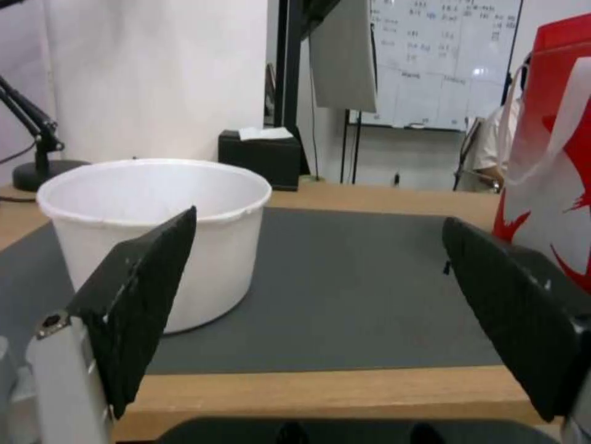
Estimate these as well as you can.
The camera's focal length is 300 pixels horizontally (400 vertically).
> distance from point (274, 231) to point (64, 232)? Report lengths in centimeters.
31.9 centimeters.
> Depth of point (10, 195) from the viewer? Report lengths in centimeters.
55.1 centimeters.
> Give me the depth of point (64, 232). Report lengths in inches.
10.0 inches.
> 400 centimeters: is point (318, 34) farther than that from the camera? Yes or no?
No.
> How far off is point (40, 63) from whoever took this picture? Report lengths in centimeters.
70.1 centimeters.
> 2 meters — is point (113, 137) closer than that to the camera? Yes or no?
Yes.
